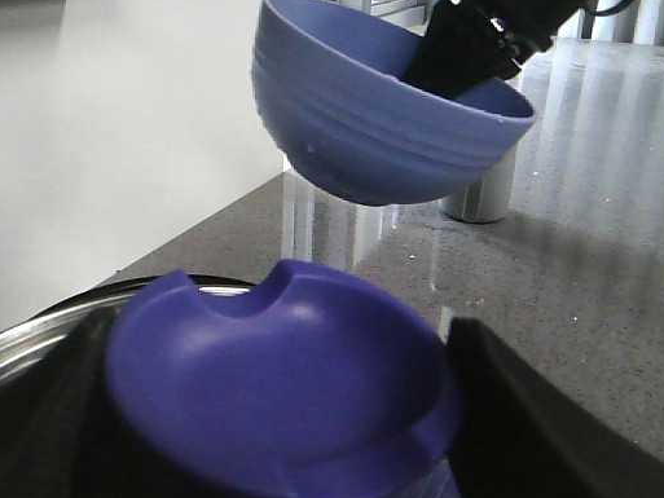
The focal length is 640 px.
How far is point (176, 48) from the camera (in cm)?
66.3
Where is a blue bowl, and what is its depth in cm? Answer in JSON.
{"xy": [378, 141], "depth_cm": 28.9}
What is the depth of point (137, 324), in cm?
10.5
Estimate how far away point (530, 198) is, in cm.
87.2
